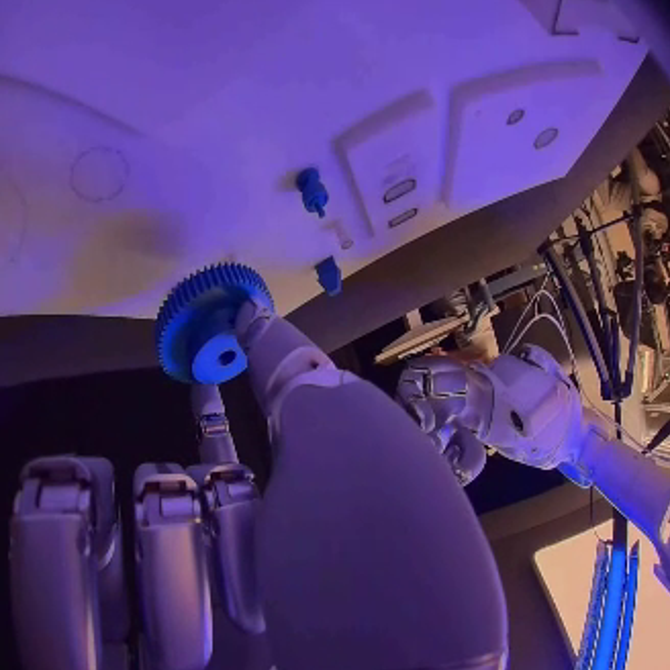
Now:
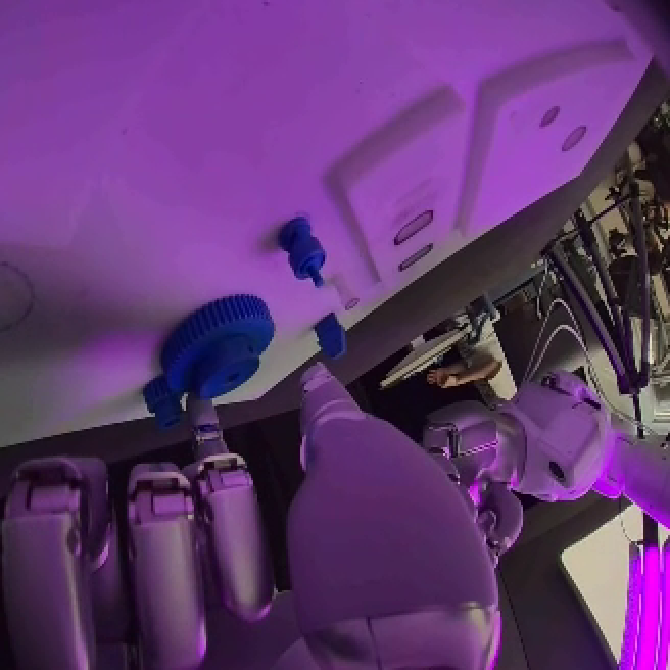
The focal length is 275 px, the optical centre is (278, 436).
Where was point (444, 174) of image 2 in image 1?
[423, 152]
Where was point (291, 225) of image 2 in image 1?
[304, 173]
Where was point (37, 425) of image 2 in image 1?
[84, 302]
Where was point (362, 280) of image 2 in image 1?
[358, 230]
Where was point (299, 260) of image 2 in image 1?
[308, 197]
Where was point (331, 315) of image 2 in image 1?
[331, 258]
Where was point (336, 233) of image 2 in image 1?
[337, 186]
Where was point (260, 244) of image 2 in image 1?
[282, 183]
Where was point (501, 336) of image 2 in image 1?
[497, 330]
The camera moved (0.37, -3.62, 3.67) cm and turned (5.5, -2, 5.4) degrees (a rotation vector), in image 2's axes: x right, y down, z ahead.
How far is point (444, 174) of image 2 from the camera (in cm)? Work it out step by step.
In image 1: (423, 152)
Lens distortion: too large to triangulate
Estimated depth ≈ 8.3 cm
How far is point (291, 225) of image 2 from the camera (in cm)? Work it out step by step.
In image 1: (304, 173)
Lens distortion: too large to triangulate
Estimated depth ≈ 9.2 cm
